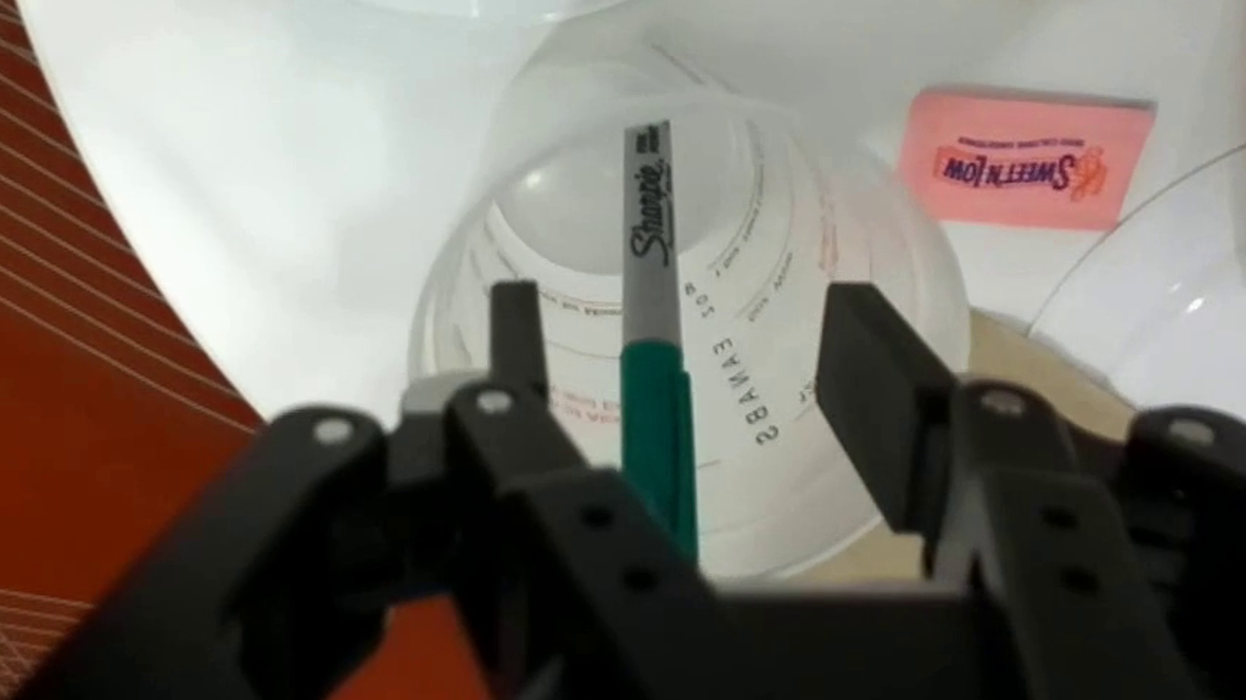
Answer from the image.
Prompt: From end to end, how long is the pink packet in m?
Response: Judging from the image, the pink packet is about 0.062 m long.

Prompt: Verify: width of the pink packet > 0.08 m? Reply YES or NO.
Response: NO

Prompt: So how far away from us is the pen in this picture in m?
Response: The pen sits 0.194 m from the camera.

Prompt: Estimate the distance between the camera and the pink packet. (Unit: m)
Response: From the viewpoint of this photo, the pink packet is 0.278 m away.

